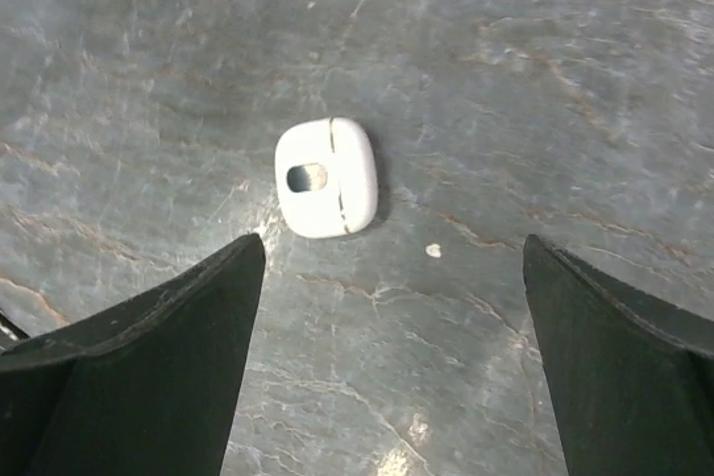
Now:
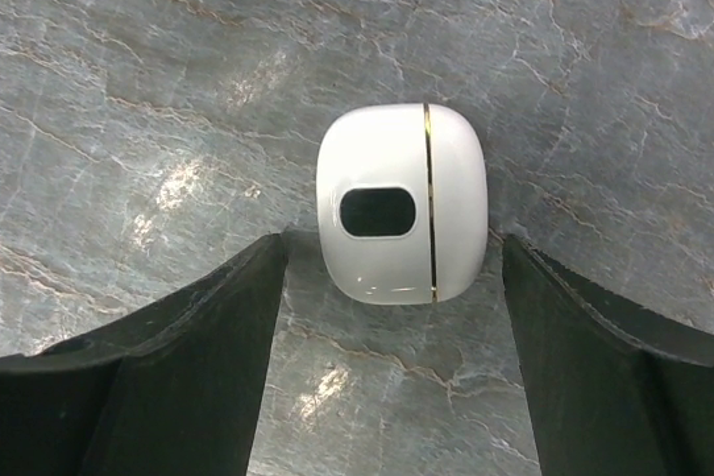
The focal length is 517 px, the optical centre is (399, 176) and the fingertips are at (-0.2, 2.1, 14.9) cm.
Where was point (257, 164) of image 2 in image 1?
[246, 168]
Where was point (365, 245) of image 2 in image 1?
[301, 198]
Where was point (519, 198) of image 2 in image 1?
[403, 171]
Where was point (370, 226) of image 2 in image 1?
[303, 186]
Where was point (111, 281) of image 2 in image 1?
[163, 250]
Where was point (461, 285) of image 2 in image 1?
[363, 221]
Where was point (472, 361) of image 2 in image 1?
[386, 280]
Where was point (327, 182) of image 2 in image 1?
[279, 167]
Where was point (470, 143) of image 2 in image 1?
[359, 135]
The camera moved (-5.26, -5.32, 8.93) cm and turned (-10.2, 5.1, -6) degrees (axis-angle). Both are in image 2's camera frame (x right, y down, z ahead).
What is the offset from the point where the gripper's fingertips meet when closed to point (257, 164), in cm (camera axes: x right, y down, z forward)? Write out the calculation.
Match in image 1: (246, 168)
Lens distortion: small
Without the rotation = (246, 168) rotated by (10.2, -5.1, 6) degrees = (197, 54)
Disparity in y = 54 - 164 = -110 px
Pixels from centre = 54 - 176 = -122 px
Depth = (focal length * move down - pixels from centre * move ahead) / disparity = (517 * (-5.32) - (-122) * 8.93) / (-110) = (-2750.44 - (-1089.46)) / (-110) = -1660.98 / (-110) = 15.1 cm
Right of the camera = (x - centre x) * depth / focal length = (257 - 399) * 15.1 / 517 = -4.1 cm
Down from the camera = (y - centre y) * depth / focal length = (164 - 176) * 15.1 / 517 = -0.4 cm
Offset = (right, down, depth) - fingertips = (-4.1, -0.4, 15.1) - (-0.2, 2.1, 14.9) = (-3.9, -2.5, 0.2) cm
Between the fingers? no
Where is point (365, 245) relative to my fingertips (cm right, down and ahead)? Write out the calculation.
Match in image 1: (301, 198)
Lens distortion: small
Without the rotation = (301, 198) rotated by (10.2, -5.1, 6) degrees = (254, 92)
Disparity in y = 92 - 245 = -153 px
Pixels from centre = 92 - 176 = -84 px
Depth = (focal length * move down - pixels from centre * move ahead) / disparity = (517 * (-5.32) - (-84) * 8.93) / (-153) = (-2750.44 - (-750.12)) / (-153) = -2000.32 / (-153) = 13.1 cm
Right of the camera = (x - centre x) * depth / focal length = (365 - 399) * 13.1 / 517 = -0.9 cm
Down from the camera = (y - centre y) * depth / focal length = (245 - 176) * 13.1 / 517 = 1.7 cm
Offset = (right, down, depth) - fingertips = (-0.9, 1.7, 13.1) - (-0.2, 2.1, 14.9) = (-0.7, -0.4, -1.8) cm
Between the fingers? maybe
